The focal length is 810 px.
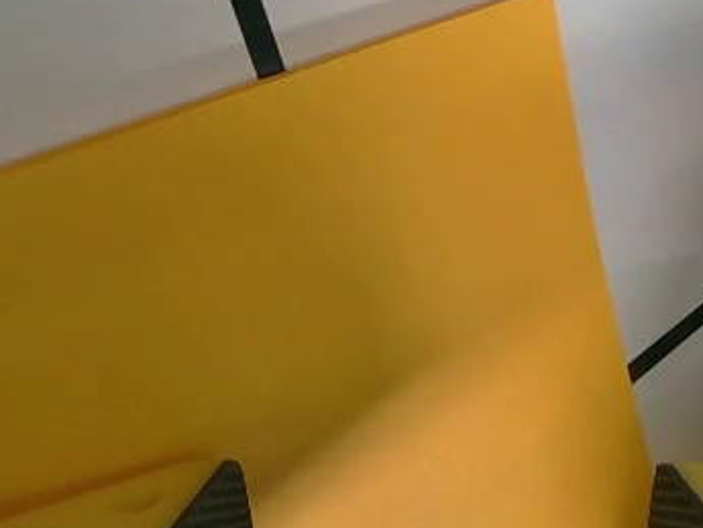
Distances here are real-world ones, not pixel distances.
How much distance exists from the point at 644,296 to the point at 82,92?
3.89 inches

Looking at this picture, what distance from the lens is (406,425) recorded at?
0.113m

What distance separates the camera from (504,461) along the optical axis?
0.405 feet

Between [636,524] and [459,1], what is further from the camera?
[636,524]

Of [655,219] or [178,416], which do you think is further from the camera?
[655,219]

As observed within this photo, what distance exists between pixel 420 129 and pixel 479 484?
53mm

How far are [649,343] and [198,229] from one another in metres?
0.086

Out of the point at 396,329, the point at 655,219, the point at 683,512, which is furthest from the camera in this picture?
the point at 655,219

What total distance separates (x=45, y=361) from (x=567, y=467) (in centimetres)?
8.3

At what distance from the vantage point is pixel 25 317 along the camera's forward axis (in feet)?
0.285

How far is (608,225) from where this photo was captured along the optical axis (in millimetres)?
133

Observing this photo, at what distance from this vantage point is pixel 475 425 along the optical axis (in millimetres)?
120

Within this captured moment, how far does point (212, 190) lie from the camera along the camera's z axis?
96 mm

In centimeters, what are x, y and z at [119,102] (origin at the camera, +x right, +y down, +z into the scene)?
(-2.5, -1.8, 9.0)

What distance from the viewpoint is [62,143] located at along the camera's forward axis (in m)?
0.087

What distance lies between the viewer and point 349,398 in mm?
108

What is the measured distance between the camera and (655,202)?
139 millimetres

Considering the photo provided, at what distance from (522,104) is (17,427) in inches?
3.14

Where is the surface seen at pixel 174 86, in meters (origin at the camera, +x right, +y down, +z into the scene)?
(-0.020, -0.020, 0.093)

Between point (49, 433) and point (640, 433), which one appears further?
point (640, 433)

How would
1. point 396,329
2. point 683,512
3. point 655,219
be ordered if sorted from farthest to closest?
point 655,219, point 396,329, point 683,512

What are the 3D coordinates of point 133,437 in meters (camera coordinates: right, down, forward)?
(-0.024, 0.019, 0.094)

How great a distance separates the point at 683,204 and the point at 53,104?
0.109 meters
